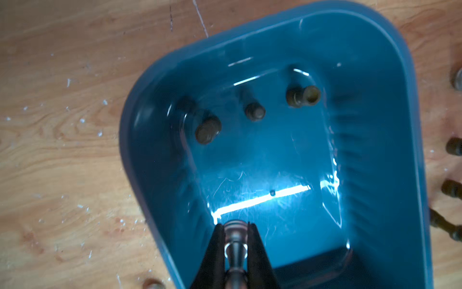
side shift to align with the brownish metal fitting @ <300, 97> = 2.0 in to the right
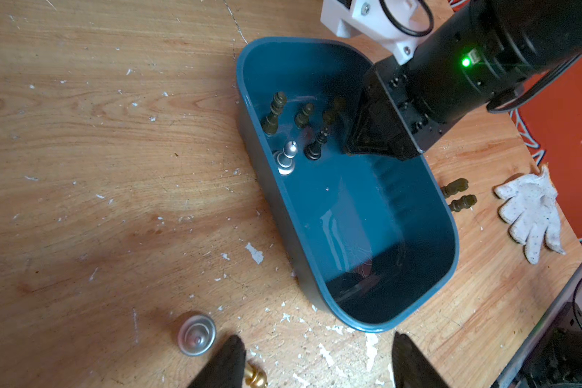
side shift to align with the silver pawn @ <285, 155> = 1.1 in to the left
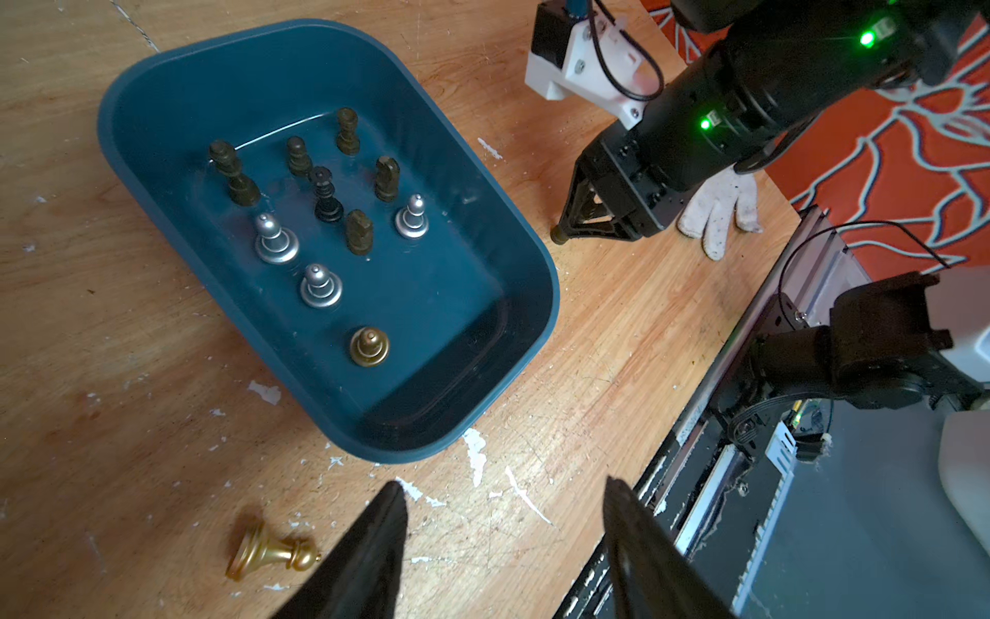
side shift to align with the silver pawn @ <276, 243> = 5.6 in to the left
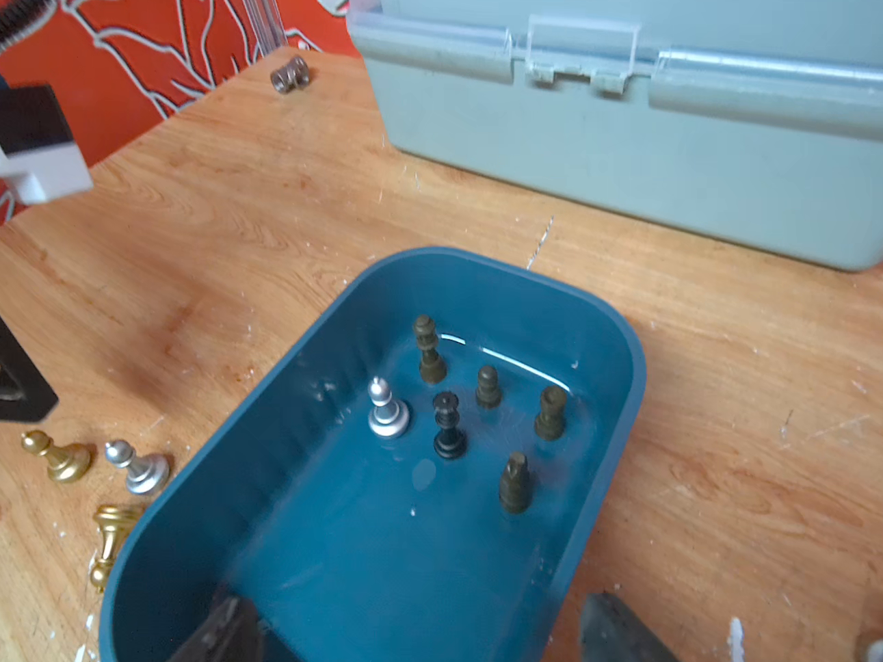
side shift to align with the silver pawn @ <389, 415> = 0.8 in to the left
